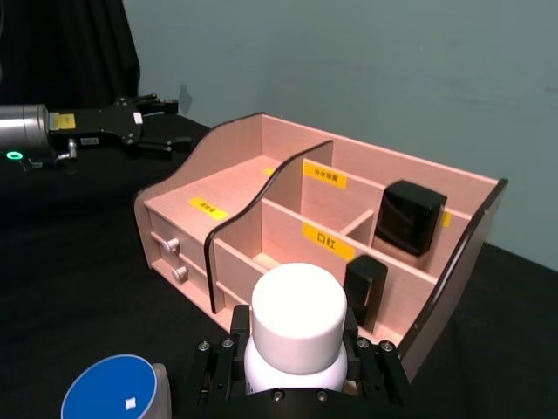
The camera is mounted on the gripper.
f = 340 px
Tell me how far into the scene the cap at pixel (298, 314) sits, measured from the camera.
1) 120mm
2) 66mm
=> 1
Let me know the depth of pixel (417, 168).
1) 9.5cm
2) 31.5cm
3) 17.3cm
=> 2
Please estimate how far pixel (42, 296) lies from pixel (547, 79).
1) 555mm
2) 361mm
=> 1
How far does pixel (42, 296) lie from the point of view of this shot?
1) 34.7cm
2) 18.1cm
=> 1
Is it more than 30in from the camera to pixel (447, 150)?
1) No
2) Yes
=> 1
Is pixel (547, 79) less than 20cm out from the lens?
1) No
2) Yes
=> 1
